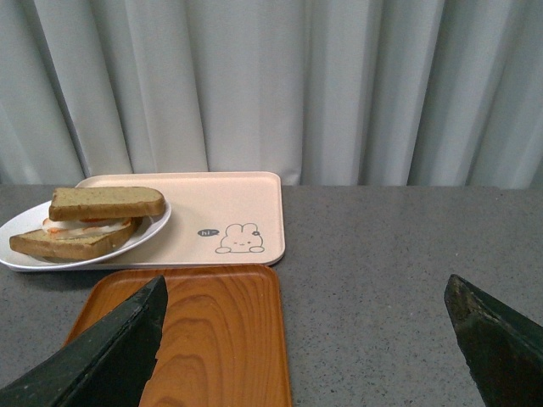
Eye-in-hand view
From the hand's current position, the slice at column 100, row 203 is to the left.
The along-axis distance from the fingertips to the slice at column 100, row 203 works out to 0.321 metres.
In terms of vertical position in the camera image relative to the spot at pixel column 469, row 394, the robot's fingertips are further up.
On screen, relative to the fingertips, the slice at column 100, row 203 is higher.
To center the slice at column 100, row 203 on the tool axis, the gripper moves 0.242 metres left and 0.153 metres down.
